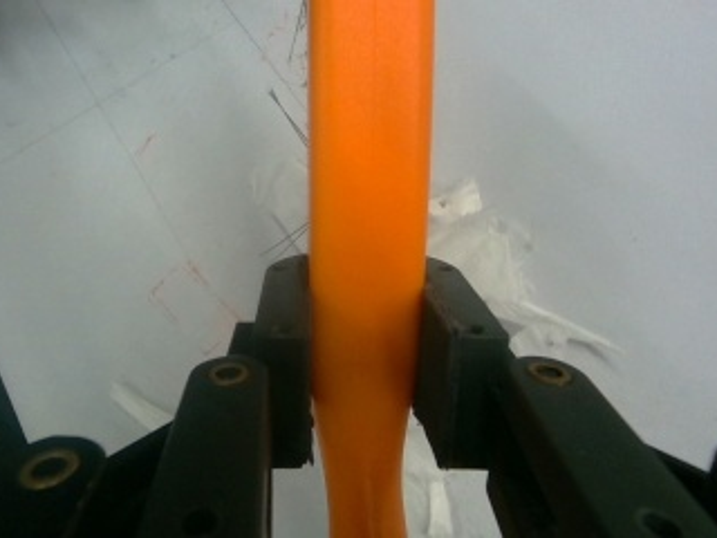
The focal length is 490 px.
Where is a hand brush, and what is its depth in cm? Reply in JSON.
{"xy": [370, 169], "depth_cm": 8.5}
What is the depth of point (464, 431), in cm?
7.7
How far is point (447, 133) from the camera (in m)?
0.243
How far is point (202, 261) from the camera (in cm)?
23.9
